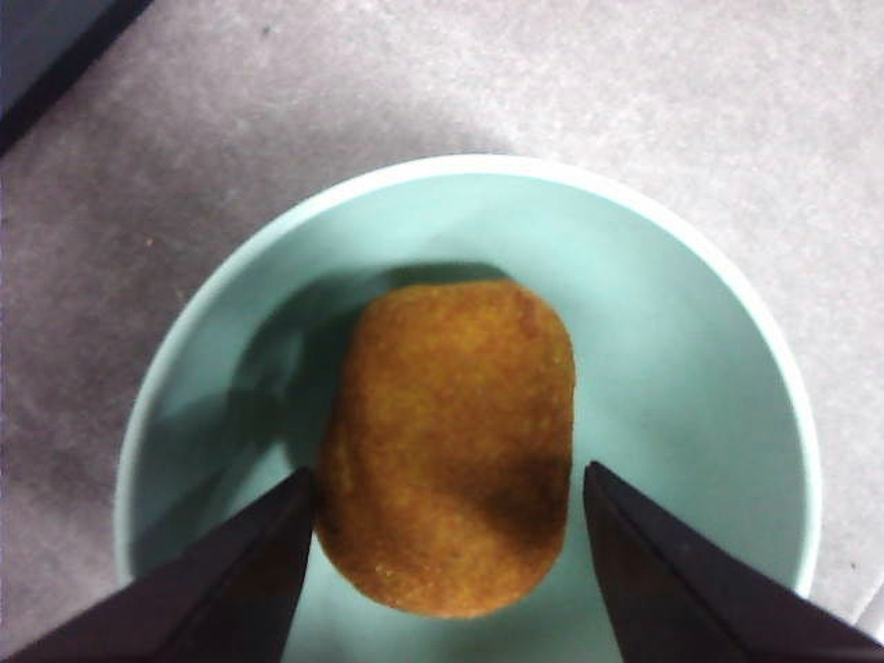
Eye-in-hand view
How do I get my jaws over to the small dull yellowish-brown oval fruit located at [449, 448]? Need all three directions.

0.2cm left; 1.2cm up; 0.6cm back

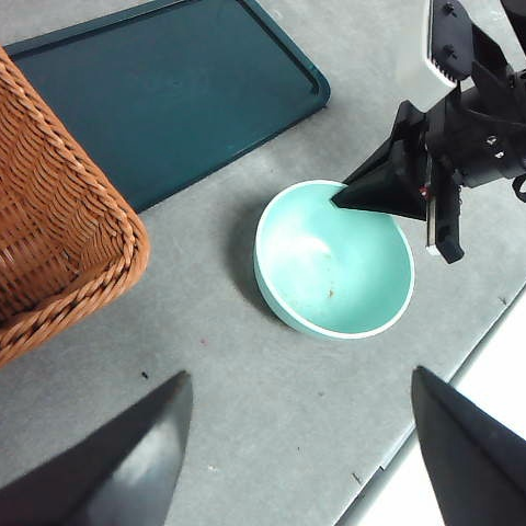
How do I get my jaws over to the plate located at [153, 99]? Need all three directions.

12.4cm left; 5.4cm up; 32.4cm forward

